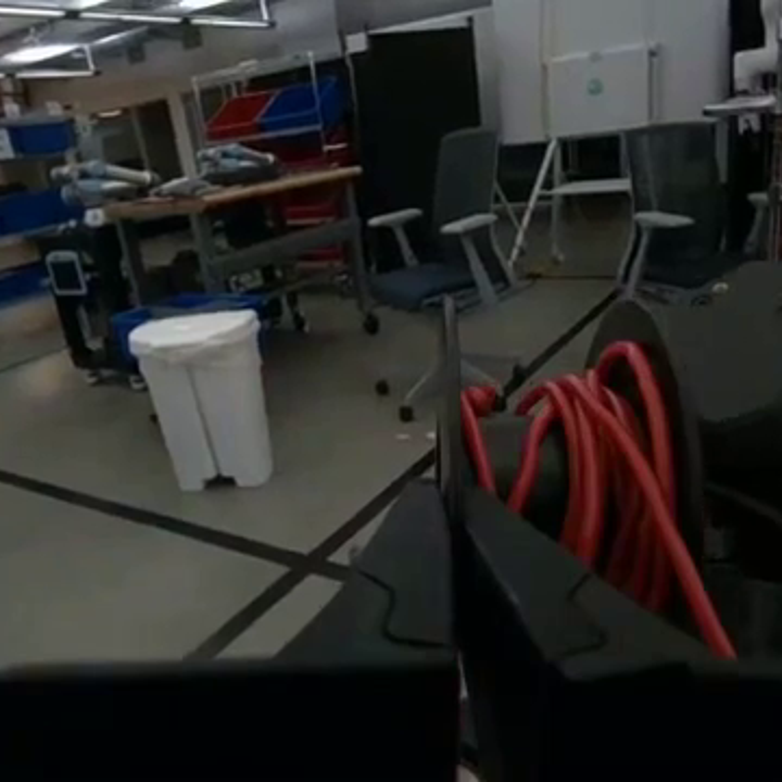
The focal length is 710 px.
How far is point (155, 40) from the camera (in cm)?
587.3
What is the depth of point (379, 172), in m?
4.262
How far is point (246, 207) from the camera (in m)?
3.832
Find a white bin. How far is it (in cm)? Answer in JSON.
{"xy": [196, 350], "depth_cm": 237.0}
